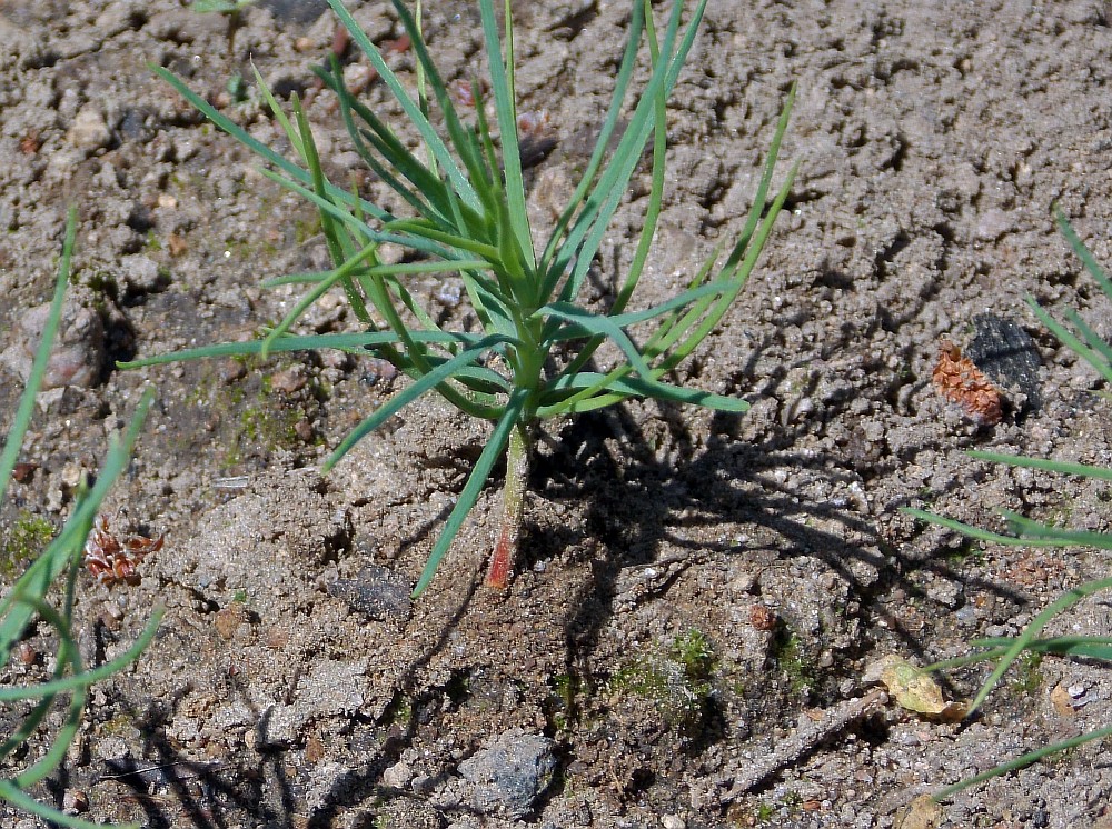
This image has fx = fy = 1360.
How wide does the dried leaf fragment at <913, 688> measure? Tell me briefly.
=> 0.006 m or so.
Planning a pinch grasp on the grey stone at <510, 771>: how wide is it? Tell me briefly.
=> It measures about 0.013 m.
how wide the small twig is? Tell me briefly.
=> Roughly 0.003 m.
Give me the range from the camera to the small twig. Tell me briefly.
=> About 0.183 m.
